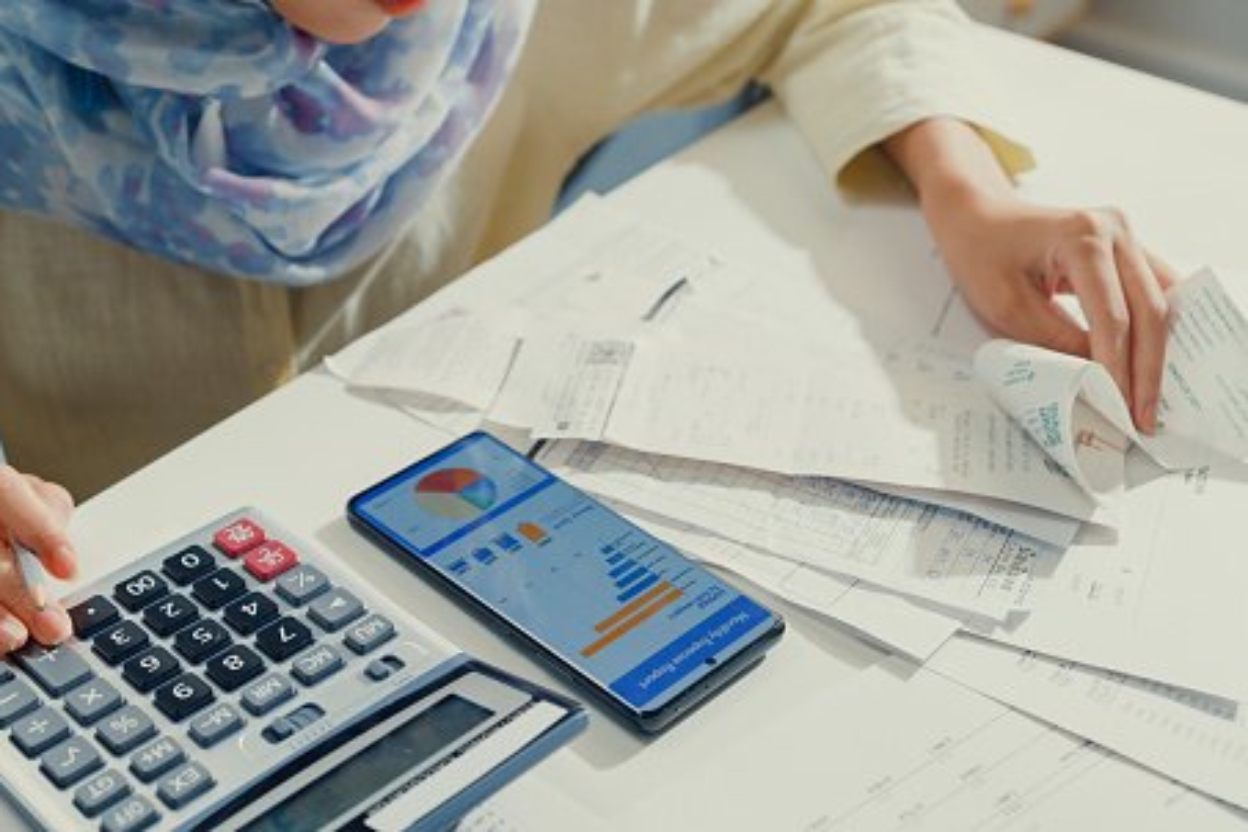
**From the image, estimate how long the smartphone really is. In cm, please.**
14.8 cm

